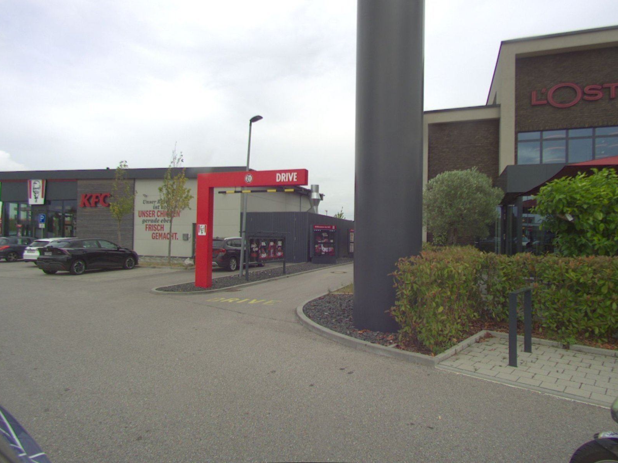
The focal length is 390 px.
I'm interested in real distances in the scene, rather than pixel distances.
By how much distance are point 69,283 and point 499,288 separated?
1338 centimetres

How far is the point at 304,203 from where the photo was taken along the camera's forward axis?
34759 millimetres

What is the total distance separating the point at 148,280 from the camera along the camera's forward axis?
1408 centimetres

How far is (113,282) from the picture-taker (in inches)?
531

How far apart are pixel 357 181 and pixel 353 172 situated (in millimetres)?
179

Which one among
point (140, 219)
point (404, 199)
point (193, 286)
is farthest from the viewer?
point (140, 219)

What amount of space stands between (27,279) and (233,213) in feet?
39.0

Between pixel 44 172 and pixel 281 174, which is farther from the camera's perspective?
pixel 44 172

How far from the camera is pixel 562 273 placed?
5111 mm

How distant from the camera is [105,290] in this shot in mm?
11250

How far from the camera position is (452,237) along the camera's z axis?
33.1ft

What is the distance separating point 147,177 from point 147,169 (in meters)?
0.51

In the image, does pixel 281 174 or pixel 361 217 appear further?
pixel 281 174

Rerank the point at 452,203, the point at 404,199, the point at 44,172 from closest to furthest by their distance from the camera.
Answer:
the point at 404,199 < the point at 452,203 < the point at 44,172

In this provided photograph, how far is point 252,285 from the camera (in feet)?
40.7

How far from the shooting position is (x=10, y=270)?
61.4ft

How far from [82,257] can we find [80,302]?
26.8 ft

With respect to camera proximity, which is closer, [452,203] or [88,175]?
[452,203]

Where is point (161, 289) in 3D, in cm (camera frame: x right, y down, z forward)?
(-414, 159, 1088)

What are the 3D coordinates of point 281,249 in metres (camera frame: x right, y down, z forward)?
(-1.12, 0.70, 15.95)

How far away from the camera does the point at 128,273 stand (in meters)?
16.8

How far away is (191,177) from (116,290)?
49.9ft

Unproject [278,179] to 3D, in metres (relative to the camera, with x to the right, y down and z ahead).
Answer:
(-0.80, -1.34, 10.27)
